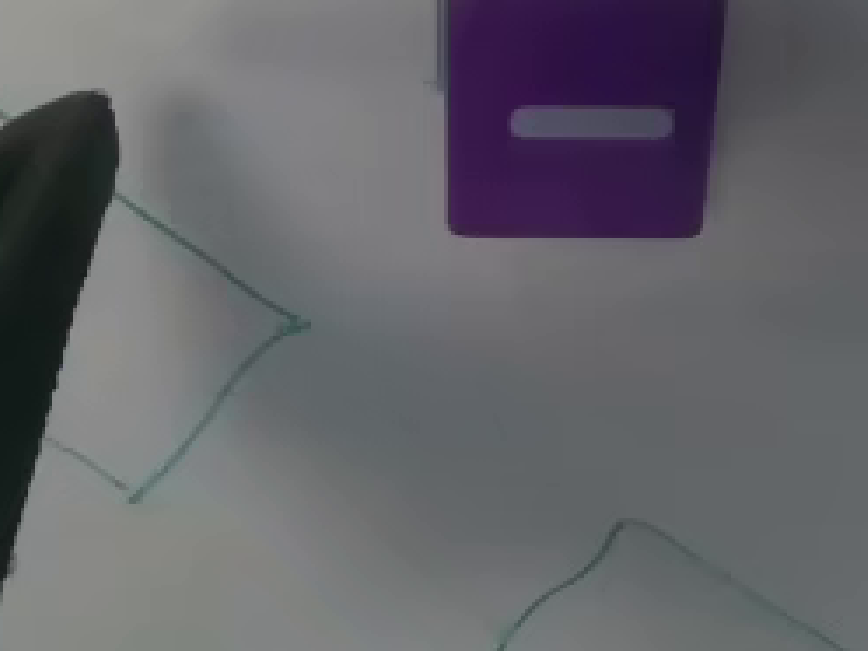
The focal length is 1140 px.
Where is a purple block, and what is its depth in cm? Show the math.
Location: (579, 26)
Endpoints: (446, 92), (715, 92)
Apparent size = 715 - 446 = 269 px
True size ≈ 2.9 cm
Distance = focal length * true size / apparent size = 1140 * 2.9 / 269 = 12.3 cm
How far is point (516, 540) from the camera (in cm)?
17.5
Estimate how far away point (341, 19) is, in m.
0.136
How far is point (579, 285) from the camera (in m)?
0.153
